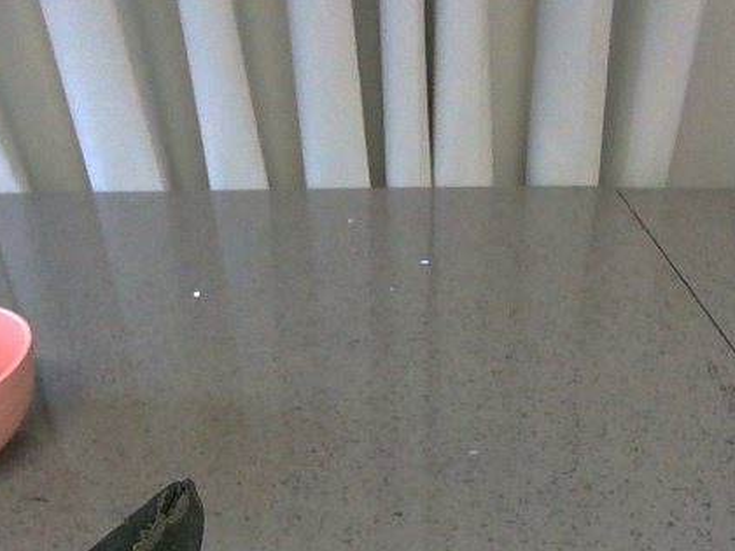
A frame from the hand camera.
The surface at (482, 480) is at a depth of 12.4 in.
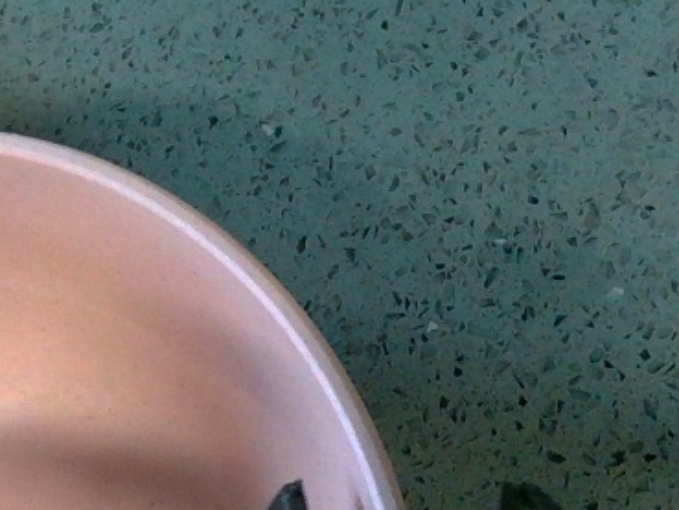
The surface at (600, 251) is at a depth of 5.4 in.
